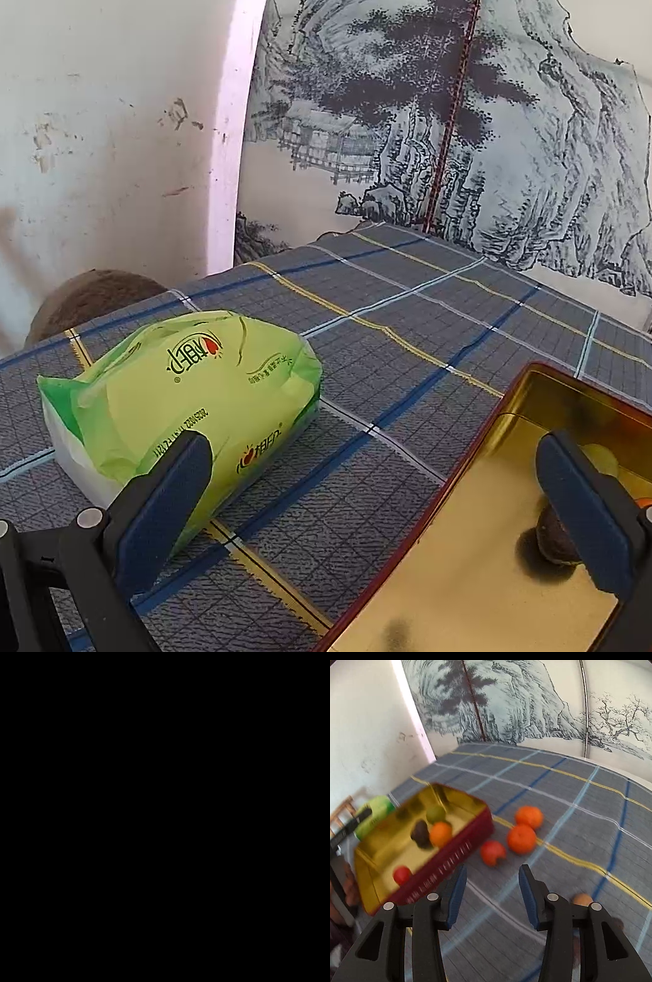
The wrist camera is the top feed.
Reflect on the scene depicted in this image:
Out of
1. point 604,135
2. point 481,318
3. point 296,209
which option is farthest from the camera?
point 296,209

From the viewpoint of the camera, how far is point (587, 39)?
0.408 meters

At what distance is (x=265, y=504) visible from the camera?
173 mm

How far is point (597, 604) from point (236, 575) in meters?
0.177

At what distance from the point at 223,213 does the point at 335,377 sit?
2.693 ft

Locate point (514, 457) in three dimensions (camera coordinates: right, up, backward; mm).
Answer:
(117, -85, -216)

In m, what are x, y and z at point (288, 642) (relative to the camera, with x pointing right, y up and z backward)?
(-0.019, -0.123, -0.114)

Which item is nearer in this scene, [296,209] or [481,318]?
[481,318]

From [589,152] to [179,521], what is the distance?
0.721 meters

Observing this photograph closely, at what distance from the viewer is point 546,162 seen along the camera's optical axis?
0.547 meters

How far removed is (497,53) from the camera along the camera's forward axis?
504mm

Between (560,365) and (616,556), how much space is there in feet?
1.055

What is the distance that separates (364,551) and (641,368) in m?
0.402

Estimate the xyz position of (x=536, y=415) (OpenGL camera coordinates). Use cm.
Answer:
(14.6, -6.4, -23.8)

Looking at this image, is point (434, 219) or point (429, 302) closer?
point (429, 302)

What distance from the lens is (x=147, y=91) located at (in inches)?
26.16

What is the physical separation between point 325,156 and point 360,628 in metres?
0.797

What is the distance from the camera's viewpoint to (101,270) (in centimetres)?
77.9

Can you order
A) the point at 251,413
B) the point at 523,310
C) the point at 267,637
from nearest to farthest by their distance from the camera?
1. the point at 267,637
2. the point at 251,413
3. the point at 523,310

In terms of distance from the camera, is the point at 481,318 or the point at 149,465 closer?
the point at 149,465

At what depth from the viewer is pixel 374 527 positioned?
168 mm

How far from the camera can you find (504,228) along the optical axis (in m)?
0.634

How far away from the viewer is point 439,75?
57.4 centimetres
